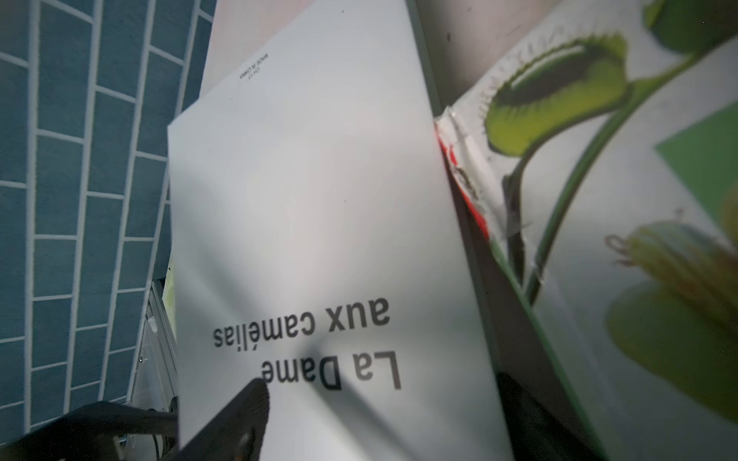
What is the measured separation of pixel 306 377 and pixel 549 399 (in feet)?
0.302

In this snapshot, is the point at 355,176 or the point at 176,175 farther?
the point at 176,175

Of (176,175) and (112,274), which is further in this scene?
(112,274)

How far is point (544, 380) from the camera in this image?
0.292 ft

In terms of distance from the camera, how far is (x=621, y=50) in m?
0.060

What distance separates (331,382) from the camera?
0.106m

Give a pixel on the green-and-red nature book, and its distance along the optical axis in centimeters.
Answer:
(639, 239), 5.8 centimeters

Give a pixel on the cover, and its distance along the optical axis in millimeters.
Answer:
(319,200), 114 millimeters

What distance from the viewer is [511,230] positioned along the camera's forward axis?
7.3 centimetres

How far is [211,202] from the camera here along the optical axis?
15.3 centimetres

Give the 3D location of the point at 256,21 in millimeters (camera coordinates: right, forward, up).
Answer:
(-106, 231, 183)

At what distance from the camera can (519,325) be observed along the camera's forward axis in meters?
0.095

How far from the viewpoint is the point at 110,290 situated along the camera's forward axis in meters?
0.407

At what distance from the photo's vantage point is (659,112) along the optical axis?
0.056m

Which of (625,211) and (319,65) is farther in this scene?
(319,65)

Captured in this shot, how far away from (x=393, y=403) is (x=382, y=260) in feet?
0.155

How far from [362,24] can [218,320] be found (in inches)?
6.02

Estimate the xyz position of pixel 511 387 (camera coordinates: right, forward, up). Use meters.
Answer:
(0.044, 0.085, -0.045)

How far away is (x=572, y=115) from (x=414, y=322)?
71 millimetres
